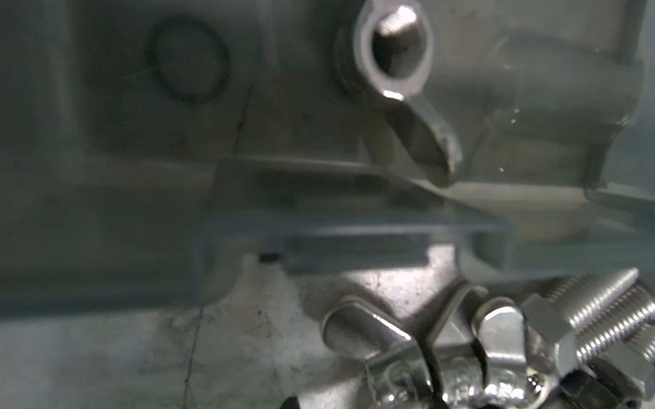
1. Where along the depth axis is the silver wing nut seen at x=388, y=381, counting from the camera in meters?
0.088
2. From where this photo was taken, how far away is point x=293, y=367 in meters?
0.097
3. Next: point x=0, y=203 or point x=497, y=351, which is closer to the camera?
point x=0, y=203
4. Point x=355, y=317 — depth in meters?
0.090
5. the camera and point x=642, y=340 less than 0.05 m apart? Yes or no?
No.
